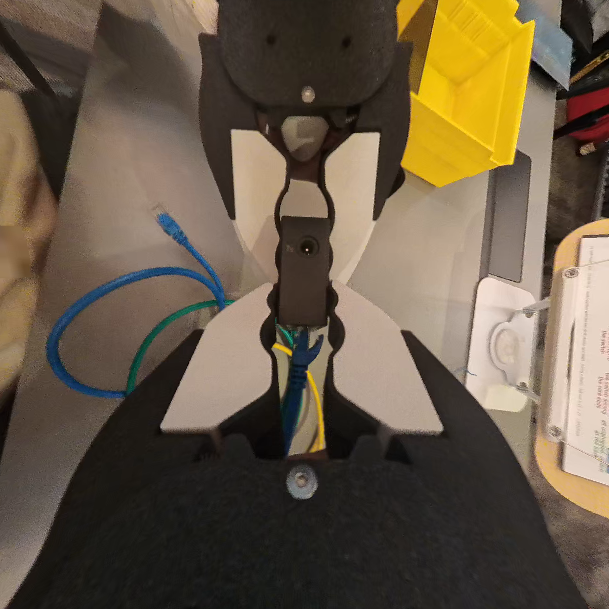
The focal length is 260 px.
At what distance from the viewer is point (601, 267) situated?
30.7 cm

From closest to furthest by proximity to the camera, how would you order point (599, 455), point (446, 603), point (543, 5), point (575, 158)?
point (446, 603)
point (599, 455)
point (543, 5)
point (575, 158)

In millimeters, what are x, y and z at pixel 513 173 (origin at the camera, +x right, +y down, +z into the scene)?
(397, -249, 486)

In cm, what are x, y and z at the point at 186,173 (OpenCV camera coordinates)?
(-12.9, -14.4, 28.0)

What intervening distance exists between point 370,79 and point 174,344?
271mm

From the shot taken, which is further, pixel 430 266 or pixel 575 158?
pixel 575 158

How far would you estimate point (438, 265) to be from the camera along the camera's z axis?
0.414 metres

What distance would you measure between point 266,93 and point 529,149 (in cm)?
64.6

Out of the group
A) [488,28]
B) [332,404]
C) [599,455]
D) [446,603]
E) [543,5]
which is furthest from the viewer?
[543,5]

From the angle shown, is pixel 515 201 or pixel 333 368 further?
pixel 515 201

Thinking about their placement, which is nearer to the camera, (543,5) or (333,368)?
(333,368)

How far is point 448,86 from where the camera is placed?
1.393 ft

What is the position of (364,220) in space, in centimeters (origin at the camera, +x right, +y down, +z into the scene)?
(3.2, -4.5, 13.7)

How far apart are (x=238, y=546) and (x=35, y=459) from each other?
0.315m

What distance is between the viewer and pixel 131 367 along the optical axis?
257 millimetres

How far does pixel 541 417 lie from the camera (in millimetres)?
319

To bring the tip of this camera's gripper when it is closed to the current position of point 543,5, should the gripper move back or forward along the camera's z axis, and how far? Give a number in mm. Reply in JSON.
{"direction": "forward", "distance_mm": 404}

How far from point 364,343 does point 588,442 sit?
38.9 centimetres

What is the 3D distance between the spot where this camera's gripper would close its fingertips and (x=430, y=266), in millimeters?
336

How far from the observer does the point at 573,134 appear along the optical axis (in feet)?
5.684

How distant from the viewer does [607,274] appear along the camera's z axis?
0.304m

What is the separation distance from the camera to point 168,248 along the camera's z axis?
27.2 cm

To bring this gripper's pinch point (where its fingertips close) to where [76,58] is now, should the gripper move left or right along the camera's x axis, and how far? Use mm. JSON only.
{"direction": "left", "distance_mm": 718}

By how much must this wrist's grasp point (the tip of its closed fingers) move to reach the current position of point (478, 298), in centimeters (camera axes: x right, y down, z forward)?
(30.1, 0.0, 29.8)

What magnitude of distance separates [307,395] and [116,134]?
0.353 m

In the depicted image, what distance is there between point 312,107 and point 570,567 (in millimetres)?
2918

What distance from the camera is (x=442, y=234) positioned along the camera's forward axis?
1.375ft
